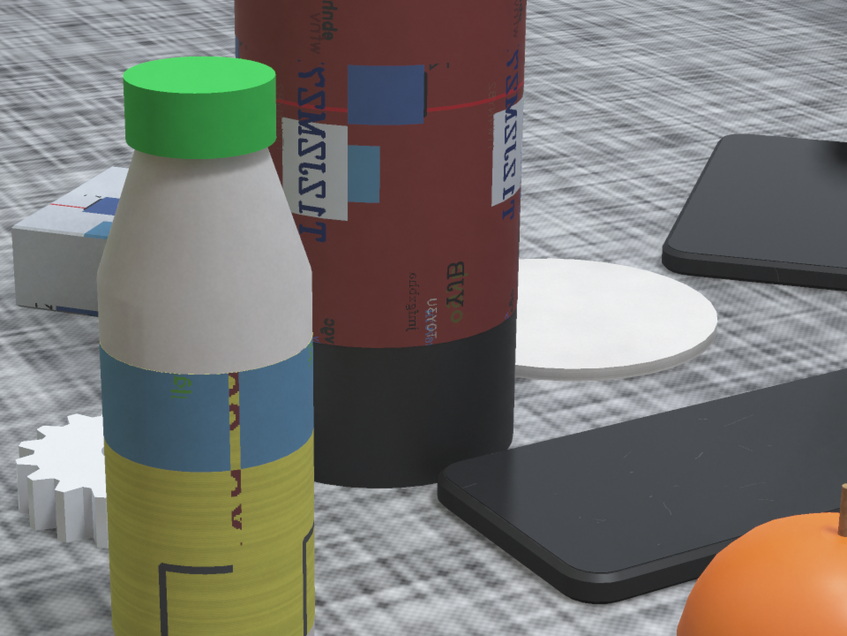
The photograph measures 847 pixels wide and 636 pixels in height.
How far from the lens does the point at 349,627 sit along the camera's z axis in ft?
1.574

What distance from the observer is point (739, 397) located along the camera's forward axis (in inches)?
23.19

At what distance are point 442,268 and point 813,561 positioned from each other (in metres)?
0.166

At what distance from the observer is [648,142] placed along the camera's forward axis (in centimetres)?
86.6

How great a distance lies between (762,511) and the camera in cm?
52.0

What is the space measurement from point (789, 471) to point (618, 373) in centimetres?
9.1

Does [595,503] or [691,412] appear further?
[691,412]

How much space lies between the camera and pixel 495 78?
0.525 m

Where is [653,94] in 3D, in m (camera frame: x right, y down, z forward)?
(0.104, -0.101, 0.942)

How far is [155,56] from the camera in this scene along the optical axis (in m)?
0.998

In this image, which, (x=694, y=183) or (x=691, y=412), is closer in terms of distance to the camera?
(x=691, y=412)

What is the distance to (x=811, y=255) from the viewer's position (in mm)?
707

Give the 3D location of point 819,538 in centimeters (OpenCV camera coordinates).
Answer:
(7.6, 4.2, 39.9)

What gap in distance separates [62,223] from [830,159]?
0.315m

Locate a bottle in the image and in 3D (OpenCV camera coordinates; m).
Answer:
[206, 364], at (-0.043, 0.009, 0.408)

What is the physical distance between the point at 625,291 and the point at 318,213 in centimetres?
18.4

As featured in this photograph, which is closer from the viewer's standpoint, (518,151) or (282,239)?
(282,239)

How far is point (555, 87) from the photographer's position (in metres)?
0.950
